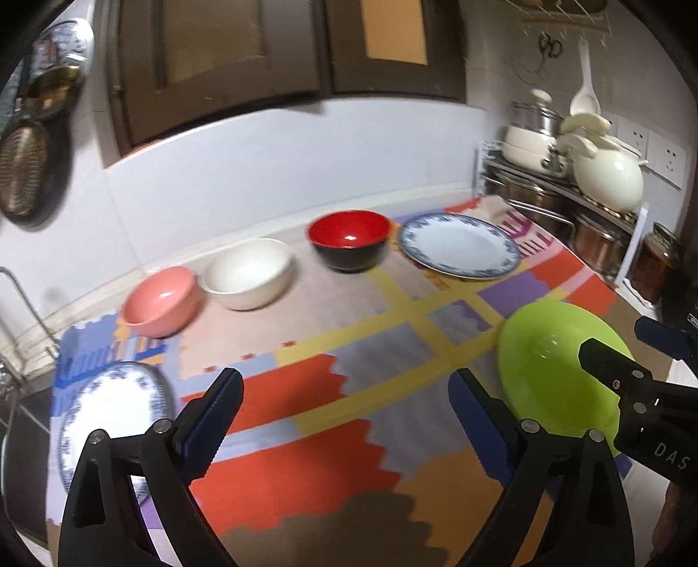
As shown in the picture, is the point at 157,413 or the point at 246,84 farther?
the point at 246,84

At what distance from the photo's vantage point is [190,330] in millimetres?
325

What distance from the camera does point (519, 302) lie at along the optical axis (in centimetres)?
31.5

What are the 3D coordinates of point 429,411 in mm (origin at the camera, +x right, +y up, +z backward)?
(76, -105, -220)

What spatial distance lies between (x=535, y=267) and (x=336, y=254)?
0.338m

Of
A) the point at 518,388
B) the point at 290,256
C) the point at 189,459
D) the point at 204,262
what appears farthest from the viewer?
the point at 204,262

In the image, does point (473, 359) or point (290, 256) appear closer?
point (473, 359)

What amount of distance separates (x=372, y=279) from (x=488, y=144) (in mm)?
442

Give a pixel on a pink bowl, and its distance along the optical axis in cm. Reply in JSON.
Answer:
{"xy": [162, 301], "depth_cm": 35.4}

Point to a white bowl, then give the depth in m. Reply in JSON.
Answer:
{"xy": [249, 275], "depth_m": 0.396}

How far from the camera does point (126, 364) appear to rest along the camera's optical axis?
0.864 feet

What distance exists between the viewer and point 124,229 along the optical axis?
320mm

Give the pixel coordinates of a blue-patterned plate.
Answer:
[114,406]

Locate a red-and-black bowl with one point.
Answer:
(349,240)

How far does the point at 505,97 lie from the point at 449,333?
61.6 centimetres

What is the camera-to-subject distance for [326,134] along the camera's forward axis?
0.383m

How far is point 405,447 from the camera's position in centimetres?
19.7

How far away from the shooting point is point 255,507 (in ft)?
0.523

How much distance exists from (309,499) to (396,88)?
0.657m

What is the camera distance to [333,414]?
229mm

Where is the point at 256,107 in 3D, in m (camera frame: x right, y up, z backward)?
(-0.137, 0.290, -0.322)
